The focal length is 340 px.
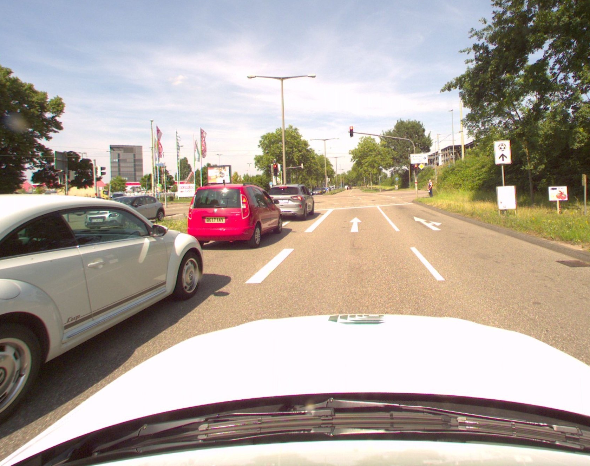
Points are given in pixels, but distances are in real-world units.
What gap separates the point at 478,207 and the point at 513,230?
6996 millimetres

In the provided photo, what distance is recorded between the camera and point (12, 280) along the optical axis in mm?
2828

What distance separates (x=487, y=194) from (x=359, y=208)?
8.70 metres

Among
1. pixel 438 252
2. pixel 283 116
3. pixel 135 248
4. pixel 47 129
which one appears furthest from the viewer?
pixel 47 129

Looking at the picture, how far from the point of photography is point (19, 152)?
161ft

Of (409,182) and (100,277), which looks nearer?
(100,277)

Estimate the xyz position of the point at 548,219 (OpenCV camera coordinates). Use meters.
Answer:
(8.02, -0.35, 9.65)

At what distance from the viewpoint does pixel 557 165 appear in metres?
17.9

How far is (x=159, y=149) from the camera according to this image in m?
56.4

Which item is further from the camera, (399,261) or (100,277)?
(399,261)

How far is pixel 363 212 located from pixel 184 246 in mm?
14688

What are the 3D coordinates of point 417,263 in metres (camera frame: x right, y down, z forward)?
(2.39, 0.59, 6.43)

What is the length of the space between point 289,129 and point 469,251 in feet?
208

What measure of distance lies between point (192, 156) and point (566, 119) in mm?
61269

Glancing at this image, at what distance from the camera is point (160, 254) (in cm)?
452

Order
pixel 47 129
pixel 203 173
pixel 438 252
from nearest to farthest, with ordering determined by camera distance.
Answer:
pixel 438 252 < pixel 47 129 < pixel 203 173

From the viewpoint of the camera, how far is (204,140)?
59.2m

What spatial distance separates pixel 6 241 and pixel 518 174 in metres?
24.5

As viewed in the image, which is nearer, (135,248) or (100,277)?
(100,277)

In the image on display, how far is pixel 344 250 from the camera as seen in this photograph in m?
8.03

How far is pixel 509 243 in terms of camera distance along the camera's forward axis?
25.8 feet

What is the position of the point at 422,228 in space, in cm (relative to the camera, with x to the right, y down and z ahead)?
(448, -14, 1142)

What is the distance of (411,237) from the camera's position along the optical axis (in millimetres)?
9431
